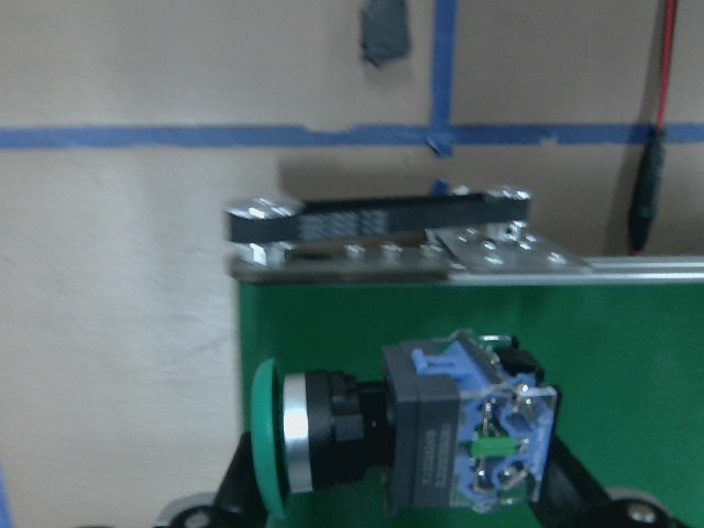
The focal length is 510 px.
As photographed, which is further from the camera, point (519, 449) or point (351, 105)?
point (351, 105)

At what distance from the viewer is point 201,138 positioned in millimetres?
235

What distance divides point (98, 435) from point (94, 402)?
21 mm

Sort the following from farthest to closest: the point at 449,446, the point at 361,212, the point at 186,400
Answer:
1. the point at 186,400
2. the point at 361,212
3. the point at 449,446

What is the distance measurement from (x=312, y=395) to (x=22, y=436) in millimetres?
227

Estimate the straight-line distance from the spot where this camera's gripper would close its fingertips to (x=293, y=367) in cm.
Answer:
5.2

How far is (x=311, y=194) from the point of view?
24.5 cm

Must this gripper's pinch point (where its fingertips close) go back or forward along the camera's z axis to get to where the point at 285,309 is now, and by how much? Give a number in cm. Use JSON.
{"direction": "forward", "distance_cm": 2.5}

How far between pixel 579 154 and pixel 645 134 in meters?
0.033

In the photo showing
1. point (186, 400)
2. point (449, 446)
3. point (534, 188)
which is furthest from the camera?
point (186, 400)

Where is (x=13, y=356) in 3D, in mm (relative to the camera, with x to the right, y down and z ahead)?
(-176, 47, 262)

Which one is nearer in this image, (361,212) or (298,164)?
(361,212)

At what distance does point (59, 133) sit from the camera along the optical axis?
0.756ft

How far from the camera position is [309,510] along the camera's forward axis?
0.688ft

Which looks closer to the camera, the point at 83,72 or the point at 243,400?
the point at 243,400

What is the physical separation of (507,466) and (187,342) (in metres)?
0.184

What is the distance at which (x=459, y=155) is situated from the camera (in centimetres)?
24.4

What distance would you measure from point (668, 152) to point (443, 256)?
0.143 meters

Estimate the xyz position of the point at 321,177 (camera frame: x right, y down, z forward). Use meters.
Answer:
(-0.016, -0.042, 0.243)

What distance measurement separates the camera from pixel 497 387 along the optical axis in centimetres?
13.0

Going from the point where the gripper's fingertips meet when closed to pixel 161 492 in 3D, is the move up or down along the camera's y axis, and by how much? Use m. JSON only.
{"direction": "down", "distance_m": 0.073}

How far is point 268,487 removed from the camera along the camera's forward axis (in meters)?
0.129

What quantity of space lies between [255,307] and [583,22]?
0.192 m

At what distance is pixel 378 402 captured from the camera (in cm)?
14.1

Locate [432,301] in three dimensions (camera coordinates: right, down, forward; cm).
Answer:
(2.9, 1.3, 18.8)

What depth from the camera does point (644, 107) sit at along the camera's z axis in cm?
24.2

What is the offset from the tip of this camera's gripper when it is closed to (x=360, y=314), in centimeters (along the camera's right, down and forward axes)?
(-1.1, -4.0, 2.7)
